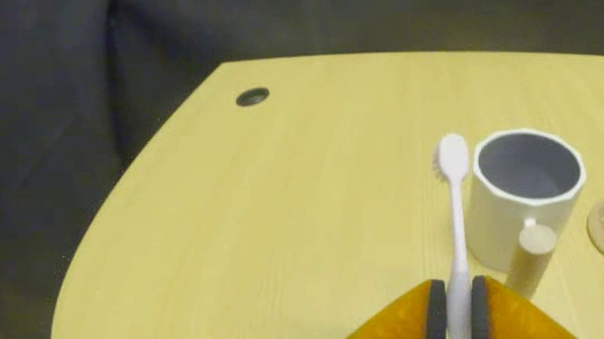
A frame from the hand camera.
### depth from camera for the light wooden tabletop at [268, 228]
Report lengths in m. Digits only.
0.386

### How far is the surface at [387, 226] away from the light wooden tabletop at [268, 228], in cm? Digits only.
12.9

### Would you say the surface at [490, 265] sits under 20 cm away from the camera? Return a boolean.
false

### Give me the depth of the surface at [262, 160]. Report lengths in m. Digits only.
0.477

